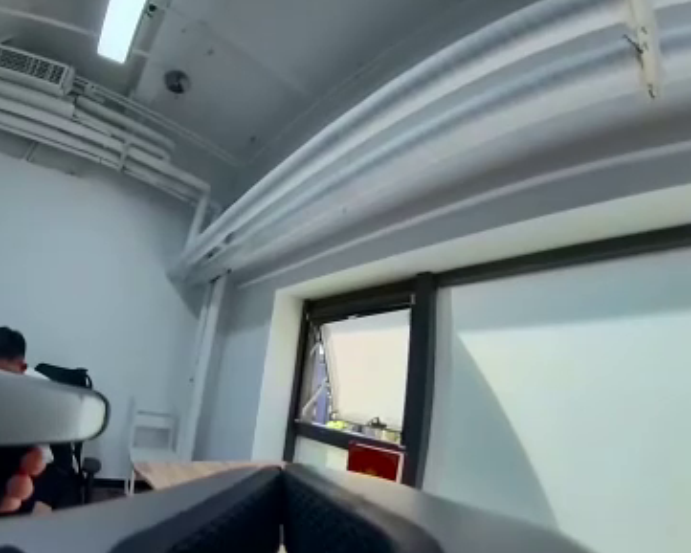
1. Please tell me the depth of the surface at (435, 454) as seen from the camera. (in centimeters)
Roughly 119.3cm
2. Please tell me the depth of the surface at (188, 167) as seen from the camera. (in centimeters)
Roughly 242.6cm
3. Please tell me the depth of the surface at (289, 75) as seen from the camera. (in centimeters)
Roughly 196.8cm
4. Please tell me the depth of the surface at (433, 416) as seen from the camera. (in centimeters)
Roughly 128.0cm
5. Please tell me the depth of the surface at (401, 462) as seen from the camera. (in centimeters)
Roughly 69.8cm
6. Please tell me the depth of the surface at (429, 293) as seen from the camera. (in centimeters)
Roughly 145.8cm
